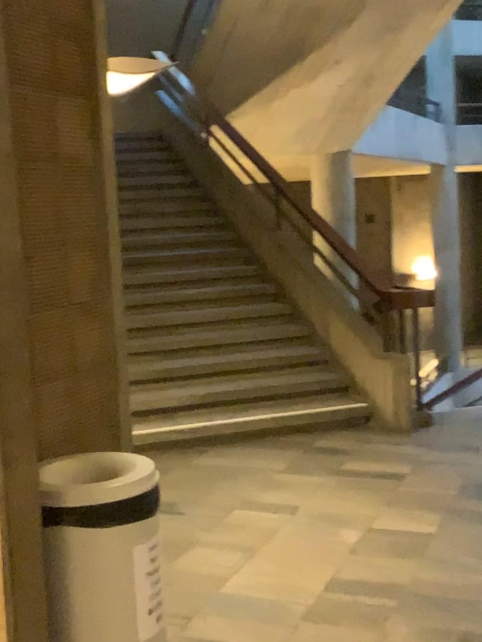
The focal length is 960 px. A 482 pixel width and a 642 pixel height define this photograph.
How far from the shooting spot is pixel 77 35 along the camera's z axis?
138 inches

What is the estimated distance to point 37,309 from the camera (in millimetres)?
3533

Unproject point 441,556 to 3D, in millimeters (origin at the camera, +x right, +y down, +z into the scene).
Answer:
(834, 979, 4091)

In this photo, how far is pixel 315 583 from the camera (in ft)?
12.7

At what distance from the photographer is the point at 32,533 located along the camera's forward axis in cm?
261

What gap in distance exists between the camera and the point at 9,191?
254cm

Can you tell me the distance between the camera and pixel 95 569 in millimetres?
2869

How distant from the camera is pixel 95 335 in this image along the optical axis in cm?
361

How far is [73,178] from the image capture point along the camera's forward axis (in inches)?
139

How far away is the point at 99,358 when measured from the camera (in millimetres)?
3627
